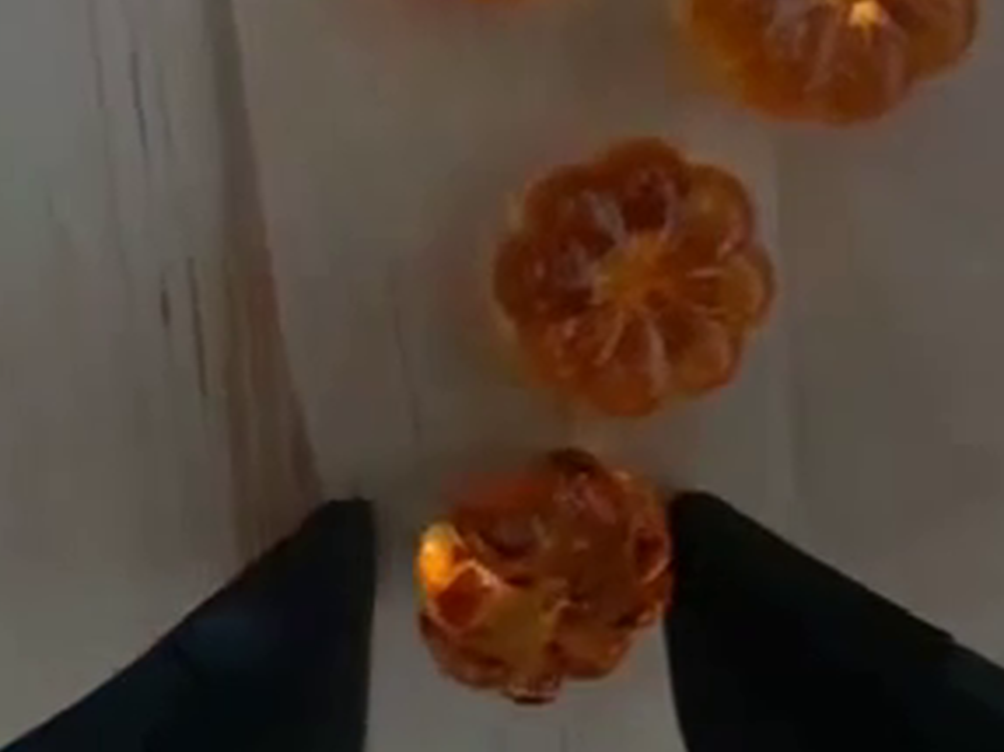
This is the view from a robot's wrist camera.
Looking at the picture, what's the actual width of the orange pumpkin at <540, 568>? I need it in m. About 0.022m
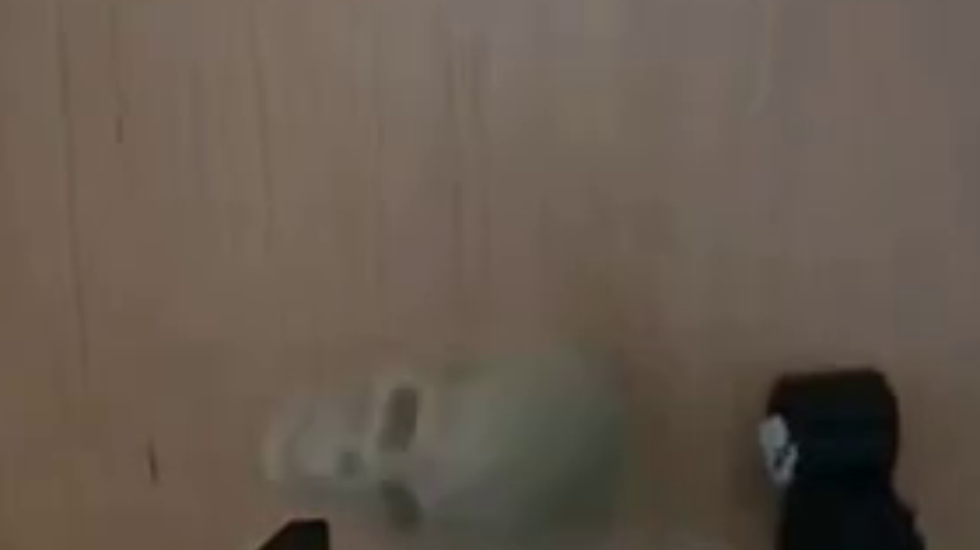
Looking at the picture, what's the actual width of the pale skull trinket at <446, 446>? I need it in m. About 0.018m
